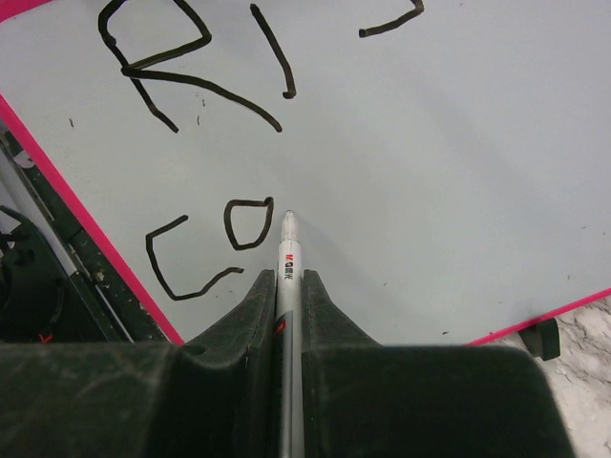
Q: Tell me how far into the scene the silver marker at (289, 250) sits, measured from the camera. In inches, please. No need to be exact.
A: 6
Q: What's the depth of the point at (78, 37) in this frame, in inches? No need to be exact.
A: 6
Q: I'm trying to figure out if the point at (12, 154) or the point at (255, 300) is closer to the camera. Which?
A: point at (255, 300)
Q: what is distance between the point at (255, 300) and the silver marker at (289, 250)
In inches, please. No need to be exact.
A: 2
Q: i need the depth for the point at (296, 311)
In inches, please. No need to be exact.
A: 5
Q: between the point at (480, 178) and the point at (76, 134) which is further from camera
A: point at (480, 178)
